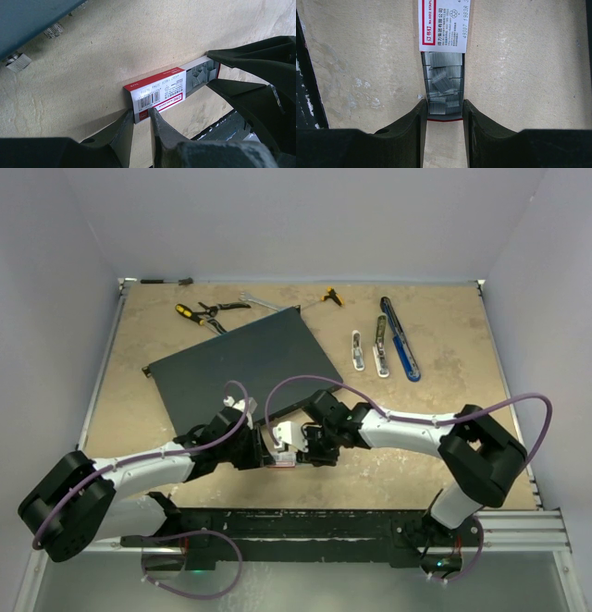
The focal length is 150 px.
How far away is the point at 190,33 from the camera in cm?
16.7

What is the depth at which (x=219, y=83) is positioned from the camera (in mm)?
195

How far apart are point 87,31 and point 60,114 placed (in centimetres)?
6.7

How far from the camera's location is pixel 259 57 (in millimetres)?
151

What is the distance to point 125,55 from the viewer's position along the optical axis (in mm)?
130

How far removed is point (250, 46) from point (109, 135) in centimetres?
17.6

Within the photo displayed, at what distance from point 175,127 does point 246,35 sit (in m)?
0.186

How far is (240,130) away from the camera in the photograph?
0.365m

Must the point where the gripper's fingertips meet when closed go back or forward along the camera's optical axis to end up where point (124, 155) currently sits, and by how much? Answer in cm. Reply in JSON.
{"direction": "back", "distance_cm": 5.8}

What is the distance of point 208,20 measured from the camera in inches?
6.97

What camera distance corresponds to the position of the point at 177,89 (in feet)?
0.532

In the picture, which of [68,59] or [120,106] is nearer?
[68,59]

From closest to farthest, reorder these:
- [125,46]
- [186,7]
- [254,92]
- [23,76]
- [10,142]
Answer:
[10,142] < [23,76] < [125,46] < [186,7] < [254,92]

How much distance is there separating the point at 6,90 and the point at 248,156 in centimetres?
12.6

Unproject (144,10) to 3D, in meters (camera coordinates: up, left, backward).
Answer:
(0.063, 0.005, -0.126)

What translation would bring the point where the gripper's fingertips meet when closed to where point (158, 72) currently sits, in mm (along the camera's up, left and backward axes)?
(38, -16, -10)

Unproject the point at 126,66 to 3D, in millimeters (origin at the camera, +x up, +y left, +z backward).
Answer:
(17, 21, -135)

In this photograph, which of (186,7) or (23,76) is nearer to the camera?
(23,76)

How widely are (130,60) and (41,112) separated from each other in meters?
0.079

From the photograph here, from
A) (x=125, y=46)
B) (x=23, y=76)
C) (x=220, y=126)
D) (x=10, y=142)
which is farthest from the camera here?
(x=220, y=126)

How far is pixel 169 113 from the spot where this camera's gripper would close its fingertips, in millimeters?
57

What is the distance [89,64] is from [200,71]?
0.126 m

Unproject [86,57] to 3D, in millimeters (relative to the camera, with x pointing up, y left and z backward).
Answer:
(21, 48, -112)

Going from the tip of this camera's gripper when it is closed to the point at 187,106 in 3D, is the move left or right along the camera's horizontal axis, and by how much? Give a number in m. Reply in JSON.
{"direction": "right", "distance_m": 0.061}

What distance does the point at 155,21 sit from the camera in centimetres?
13.6

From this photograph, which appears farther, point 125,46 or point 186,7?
point 186,7

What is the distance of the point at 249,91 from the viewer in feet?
0.573
